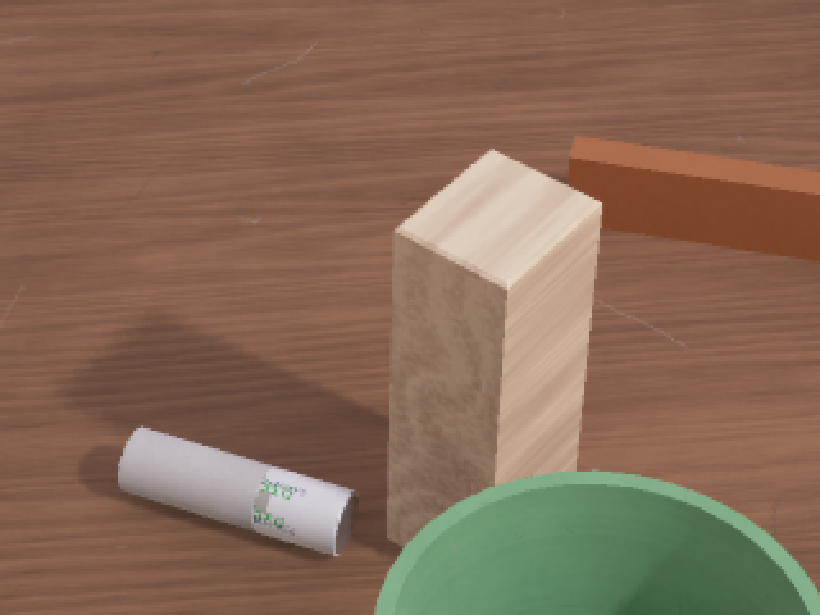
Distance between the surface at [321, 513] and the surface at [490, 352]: 2.6 in
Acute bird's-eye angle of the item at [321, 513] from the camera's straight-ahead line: 71°
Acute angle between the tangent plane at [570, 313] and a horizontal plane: 90°
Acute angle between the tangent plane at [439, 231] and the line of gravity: 89°
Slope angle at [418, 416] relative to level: 90°
